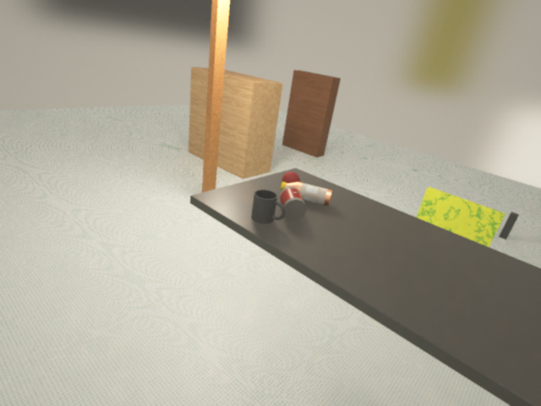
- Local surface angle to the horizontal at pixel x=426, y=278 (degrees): 0
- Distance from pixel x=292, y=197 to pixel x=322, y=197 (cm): 15.5
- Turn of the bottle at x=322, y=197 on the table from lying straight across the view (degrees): 18
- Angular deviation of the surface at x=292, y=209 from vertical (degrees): 0
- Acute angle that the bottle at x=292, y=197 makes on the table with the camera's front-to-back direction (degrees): 10
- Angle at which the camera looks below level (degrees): 25
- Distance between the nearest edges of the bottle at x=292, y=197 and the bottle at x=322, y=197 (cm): 1.0
